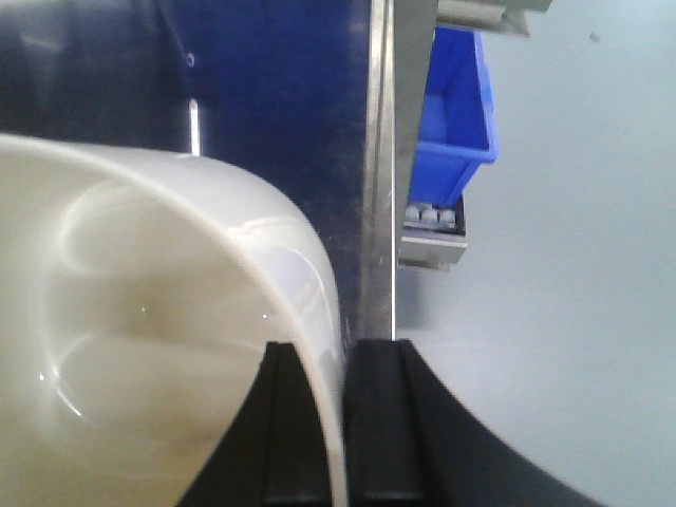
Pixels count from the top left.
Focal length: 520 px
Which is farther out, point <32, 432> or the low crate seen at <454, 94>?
The low crate seen at <454, 94>.
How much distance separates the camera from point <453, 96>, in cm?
120.8 centimetres.
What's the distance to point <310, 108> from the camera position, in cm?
34.2 centimetres.
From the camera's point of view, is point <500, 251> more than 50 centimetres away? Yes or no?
Yes.
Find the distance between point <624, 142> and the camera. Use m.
1.333 metres.
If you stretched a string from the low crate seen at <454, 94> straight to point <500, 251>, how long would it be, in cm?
37.4 centimetres.
